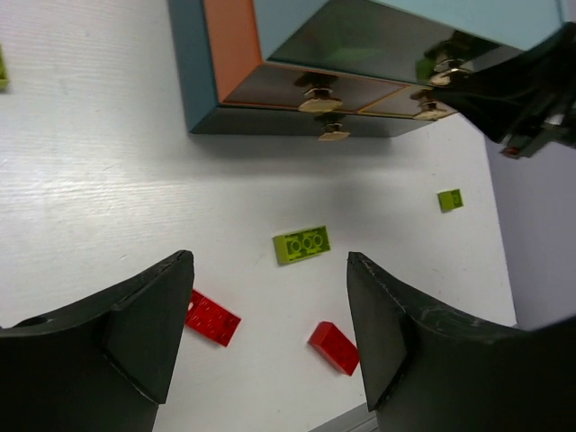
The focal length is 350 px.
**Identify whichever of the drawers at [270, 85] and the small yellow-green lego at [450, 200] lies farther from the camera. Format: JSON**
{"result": "small yellow-green lego"}

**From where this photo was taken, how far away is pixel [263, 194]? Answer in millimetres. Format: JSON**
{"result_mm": 411}

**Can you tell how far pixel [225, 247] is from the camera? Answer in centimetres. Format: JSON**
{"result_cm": 37.7}

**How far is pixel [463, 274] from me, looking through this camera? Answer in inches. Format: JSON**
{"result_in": 23.9}

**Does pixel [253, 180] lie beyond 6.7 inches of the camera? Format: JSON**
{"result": true}

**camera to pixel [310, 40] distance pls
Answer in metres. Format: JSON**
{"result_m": 0.219}

